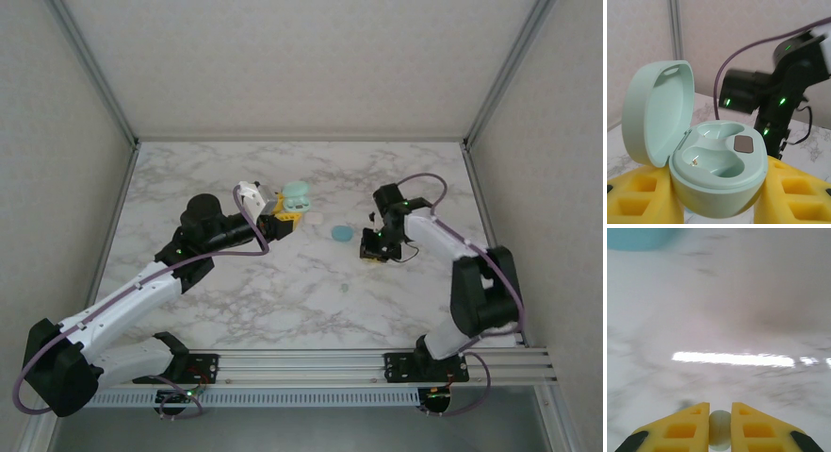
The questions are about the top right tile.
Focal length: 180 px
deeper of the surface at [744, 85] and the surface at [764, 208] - The surface at [744, 85].
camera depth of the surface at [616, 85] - 602mm.
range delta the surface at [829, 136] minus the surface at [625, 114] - 538mm.
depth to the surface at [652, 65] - 63mm.
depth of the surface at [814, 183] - 64mm.
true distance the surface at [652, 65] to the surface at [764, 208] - 63mm.
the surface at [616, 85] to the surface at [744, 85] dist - 503mm.
